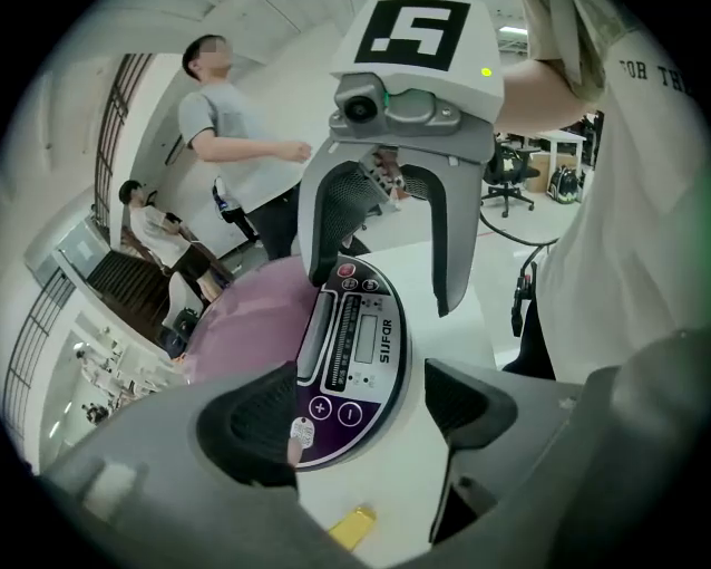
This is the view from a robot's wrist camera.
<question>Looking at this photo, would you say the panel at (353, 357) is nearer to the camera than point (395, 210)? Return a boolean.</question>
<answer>true</answer>
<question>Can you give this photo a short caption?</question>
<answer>Robot grippers near an appliance's controls</answer>
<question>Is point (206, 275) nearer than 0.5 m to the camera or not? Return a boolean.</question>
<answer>false</answer>
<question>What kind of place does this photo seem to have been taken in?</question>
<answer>It looks like a bright indoor workspace with white walls and several people around.</answer>
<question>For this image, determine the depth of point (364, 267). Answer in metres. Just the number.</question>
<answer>0.18</answer>
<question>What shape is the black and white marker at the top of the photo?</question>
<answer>It is roughly square, with a blocky pattern inside it.</answer>
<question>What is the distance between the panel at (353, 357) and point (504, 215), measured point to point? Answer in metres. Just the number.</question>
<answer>2.09</answer>
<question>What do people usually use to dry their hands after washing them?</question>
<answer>A towel</answer>
